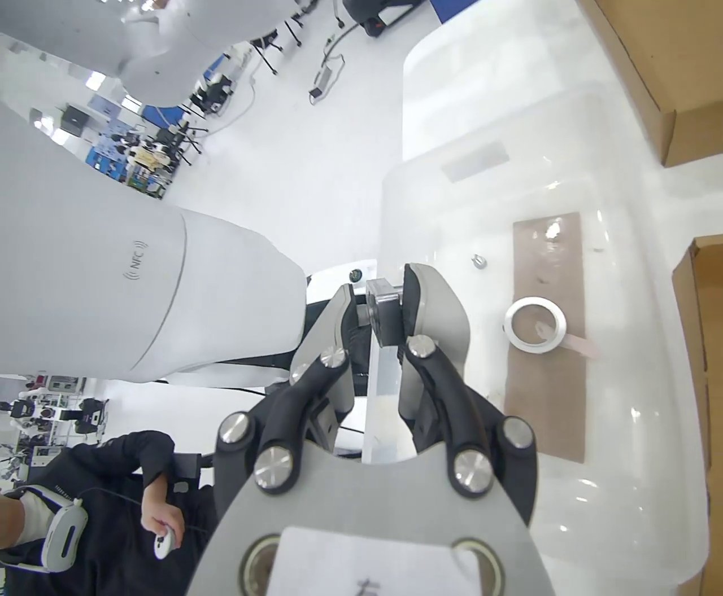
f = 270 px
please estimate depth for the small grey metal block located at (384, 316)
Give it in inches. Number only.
4.7

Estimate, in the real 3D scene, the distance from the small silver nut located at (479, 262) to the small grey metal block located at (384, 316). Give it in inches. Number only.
8.2

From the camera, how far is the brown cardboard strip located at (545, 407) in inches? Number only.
8.9

